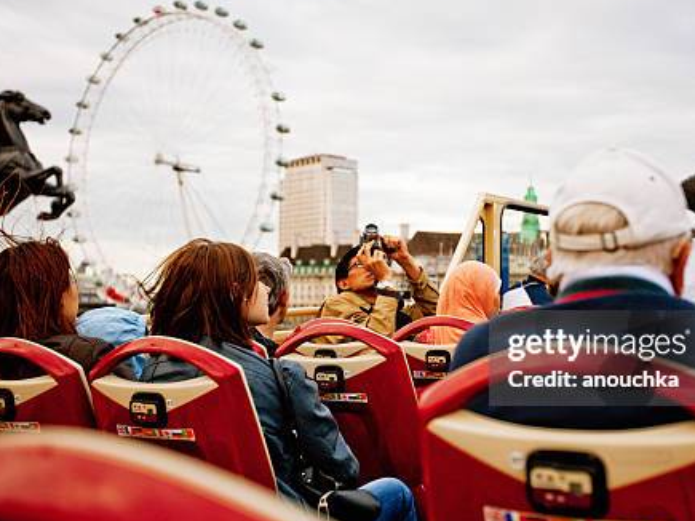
**Question:** Out of the person in denim jacket at <285, 405> and the person holding camera at <377, 286>, which one is the farther away? Reply in plain English.
**Answer:** Between the person in denim jacket at <285, 405> and the person holding camera at <377, 286>, the one lying at greater depth is the person holding camera.

**Question:** What's the depth of the man wearing white cap at <647, 280> in this frame? Answer in feet. Roughly is fine. Reply in plain English.
**Answer:** The picture puts the man wearing white cap at <647, 280> at a depth of 6ft.

**Question:** width check, the person holding camera at <377, 286> vs 0.7ft: is it wider
Yes or no?
**Answer:** yes

**Question:** Tell me the distance from the camera to the black handbag at <321, 483>. Answer in feet. Roughly is fine. Reply in plain English.
**Answer:** The black handbag at <321, 483> is at a depth of 8ft.

**Question:** Calculate the distance from the white baseball cap at <627, 197> to the person holding camera at <377, 286>. Answer in feet. Roughly is fine. Reply in plain English.
**Answer:** From the white baseball cap at <627, 197> to the person holding camera at <377, 286> it is 8ft.

